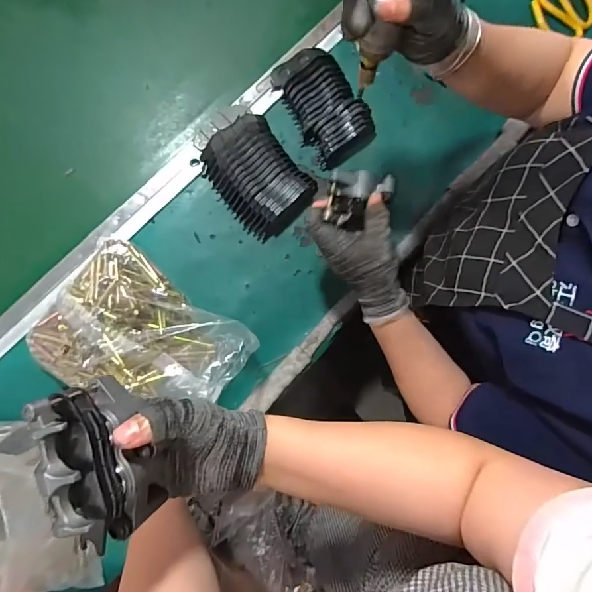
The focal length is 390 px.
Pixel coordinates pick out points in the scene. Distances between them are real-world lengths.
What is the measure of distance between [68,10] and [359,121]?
0.418 meters

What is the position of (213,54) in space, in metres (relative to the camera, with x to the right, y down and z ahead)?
(-0.116, -0.340, 0.555)

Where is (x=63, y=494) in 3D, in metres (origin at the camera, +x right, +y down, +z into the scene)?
(-0.148, 0.126, 0.251)

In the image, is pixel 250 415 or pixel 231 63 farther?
pixel 231 63

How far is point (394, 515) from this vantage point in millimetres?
307

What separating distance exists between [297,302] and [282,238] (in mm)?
91

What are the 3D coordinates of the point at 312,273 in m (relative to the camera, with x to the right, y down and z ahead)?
(0.023, -0.032, 0.556)

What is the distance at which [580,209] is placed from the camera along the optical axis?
358 millimetres

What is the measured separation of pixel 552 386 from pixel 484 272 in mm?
127

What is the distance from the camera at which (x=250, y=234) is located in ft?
1.791

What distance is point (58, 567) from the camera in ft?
1.433

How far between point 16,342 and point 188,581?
360 millimetres

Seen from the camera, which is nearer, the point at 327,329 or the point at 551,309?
the point at 551,309

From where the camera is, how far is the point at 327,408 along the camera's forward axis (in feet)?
3.937

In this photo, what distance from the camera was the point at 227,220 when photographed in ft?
1.780

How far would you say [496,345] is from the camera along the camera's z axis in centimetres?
39.5

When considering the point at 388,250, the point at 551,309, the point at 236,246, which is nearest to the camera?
the point at 551,309

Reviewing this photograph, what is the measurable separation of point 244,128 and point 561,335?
436 mm

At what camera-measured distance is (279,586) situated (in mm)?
770

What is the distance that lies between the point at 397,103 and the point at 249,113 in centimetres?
22.4

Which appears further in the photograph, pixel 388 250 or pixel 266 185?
pixel 266 185

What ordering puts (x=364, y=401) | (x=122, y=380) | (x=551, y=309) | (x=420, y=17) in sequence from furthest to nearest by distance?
(x=364, y=401) > (x=122, y=380) > (x=551, y=309) > (x=420, y=17)

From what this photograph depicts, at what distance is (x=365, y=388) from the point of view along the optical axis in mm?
1198
